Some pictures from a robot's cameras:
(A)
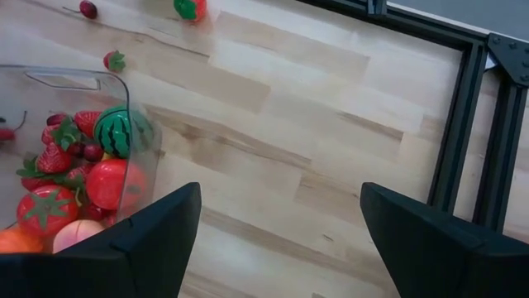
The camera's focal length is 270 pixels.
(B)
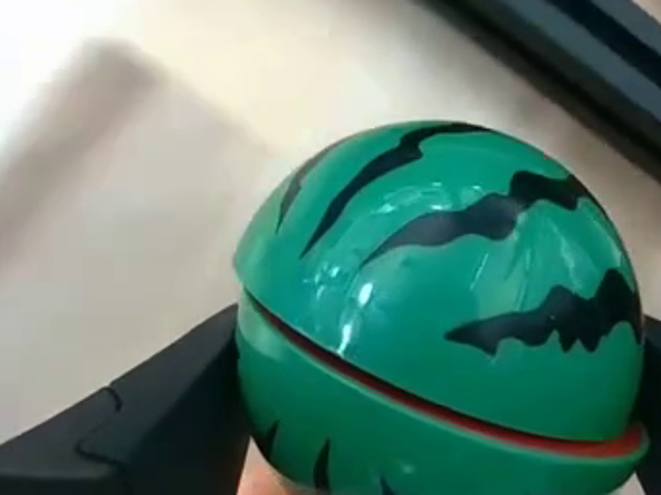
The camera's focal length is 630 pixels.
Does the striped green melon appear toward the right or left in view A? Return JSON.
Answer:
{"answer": "left"}
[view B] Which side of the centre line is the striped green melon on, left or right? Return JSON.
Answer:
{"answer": "right"}
